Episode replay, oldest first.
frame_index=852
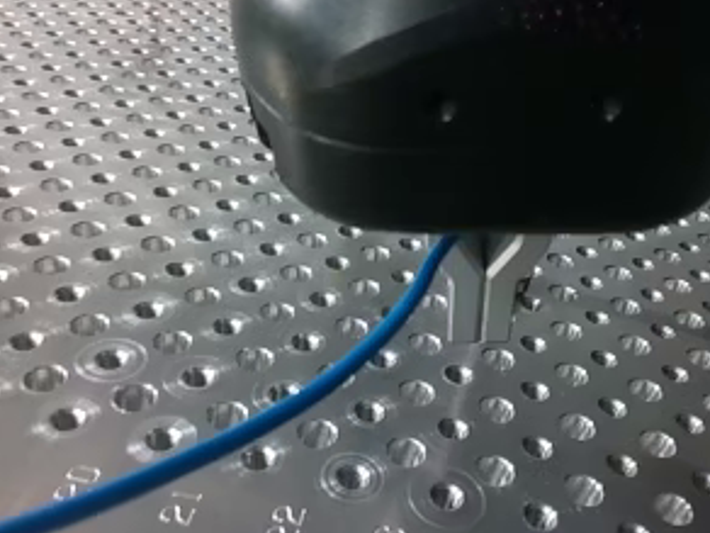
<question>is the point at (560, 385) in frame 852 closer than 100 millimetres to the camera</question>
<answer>No</answer>
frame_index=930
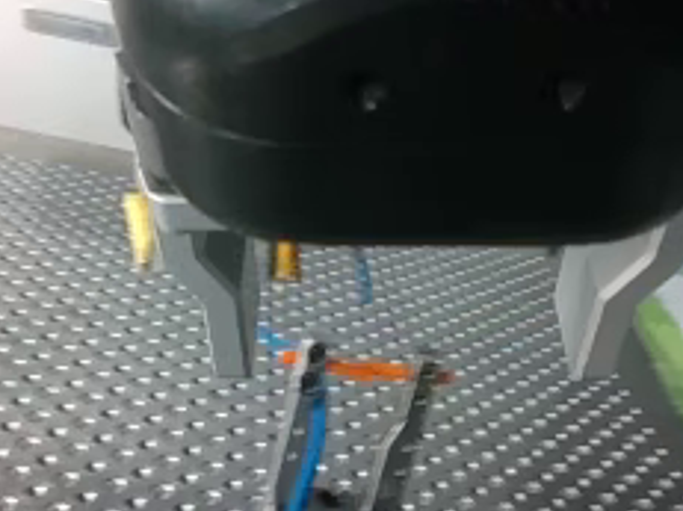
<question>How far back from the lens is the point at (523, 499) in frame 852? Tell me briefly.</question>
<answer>About 154 millimetres from the camera.</answer>
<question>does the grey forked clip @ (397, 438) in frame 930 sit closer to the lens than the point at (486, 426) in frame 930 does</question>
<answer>Yes</answer>
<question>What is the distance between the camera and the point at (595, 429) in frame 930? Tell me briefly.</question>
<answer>Depth: 511 millimetres.</answer>
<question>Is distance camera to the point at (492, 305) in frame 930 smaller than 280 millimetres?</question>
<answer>No</answer>
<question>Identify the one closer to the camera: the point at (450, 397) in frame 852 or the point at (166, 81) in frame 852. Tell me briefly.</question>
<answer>The closer one is the point at (450, 397) in frame 852.</answer>
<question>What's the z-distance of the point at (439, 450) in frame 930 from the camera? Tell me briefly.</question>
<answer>Roughly 456 millimetres.</answer>
